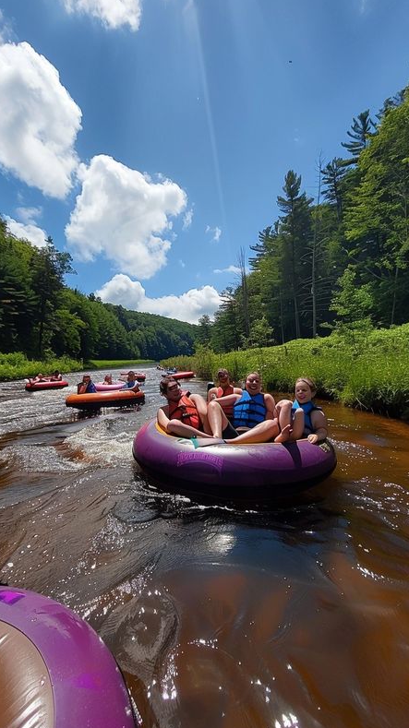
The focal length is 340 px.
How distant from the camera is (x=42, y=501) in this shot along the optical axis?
3.75m

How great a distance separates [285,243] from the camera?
3008 cm

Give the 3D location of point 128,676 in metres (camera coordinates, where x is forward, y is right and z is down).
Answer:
(1.71, -0.38, 1.55)

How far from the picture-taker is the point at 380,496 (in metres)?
3.68

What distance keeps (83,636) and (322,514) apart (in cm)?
258

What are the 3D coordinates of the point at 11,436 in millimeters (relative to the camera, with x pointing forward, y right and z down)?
(6946, -3988, 1498)

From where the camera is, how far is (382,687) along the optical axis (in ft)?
5.27

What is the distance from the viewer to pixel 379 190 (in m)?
20.3

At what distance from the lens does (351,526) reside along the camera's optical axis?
123 inches

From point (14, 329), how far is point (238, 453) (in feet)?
117

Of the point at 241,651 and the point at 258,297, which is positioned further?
the point at 258,297

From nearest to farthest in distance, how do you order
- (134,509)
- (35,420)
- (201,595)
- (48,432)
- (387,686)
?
(387,686)
(201,595)
(134,509)
(48,432)
(35,420)

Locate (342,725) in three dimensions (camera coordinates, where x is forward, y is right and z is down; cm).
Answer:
(146, 58, 152)

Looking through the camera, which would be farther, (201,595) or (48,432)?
(48,432)

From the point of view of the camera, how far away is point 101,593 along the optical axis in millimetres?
2297

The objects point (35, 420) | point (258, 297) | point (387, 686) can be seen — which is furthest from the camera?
point (258, 297)

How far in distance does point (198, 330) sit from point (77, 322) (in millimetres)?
18107

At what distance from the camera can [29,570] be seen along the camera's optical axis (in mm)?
2577

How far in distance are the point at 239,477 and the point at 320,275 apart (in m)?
29.4

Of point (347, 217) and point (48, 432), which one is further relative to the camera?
point (347, 217)

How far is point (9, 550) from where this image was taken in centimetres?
285

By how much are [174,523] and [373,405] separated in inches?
237

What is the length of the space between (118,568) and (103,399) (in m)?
7.45
